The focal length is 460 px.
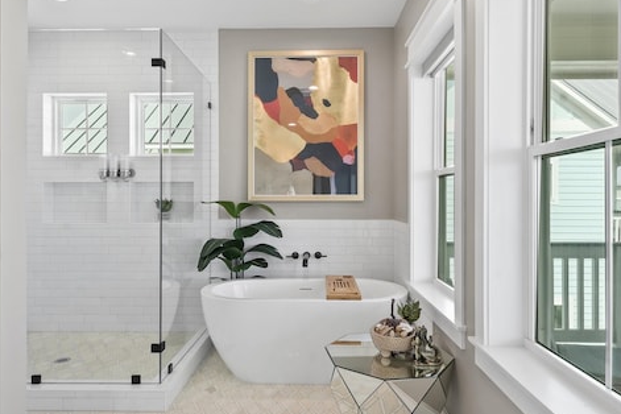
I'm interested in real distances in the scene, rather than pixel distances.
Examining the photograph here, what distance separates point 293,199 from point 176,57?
55.1 inches

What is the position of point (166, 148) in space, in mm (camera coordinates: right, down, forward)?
(-911, -373, 2928)

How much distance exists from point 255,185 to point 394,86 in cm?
138

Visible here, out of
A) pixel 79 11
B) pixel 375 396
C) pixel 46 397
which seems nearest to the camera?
pixel 375 396

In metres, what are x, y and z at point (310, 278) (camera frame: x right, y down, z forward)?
(0.00, 0.56, 3.65)

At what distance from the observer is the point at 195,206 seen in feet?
11.2

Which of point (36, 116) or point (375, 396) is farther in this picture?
point (36, 116)

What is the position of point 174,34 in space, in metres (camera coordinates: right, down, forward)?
(-1.12, -1.41, 3.78)

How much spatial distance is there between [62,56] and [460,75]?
2252 millimetres

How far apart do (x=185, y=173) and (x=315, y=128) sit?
1.13m

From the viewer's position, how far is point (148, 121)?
9.33ft

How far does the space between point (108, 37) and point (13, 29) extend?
1.29m

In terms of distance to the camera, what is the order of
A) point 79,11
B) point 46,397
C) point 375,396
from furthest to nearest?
point 79,11, point 46,397, point 375,396

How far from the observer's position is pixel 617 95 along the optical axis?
1.21 m

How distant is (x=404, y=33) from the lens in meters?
3.32

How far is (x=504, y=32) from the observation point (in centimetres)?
166

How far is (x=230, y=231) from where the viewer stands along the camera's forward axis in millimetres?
3794

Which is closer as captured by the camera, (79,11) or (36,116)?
(36,116)

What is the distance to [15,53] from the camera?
154 cm

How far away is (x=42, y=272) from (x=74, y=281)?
0.64ft

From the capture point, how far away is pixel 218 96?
3.79 meters

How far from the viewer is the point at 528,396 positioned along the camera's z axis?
4.33 ft

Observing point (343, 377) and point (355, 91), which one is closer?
point (343, 377)
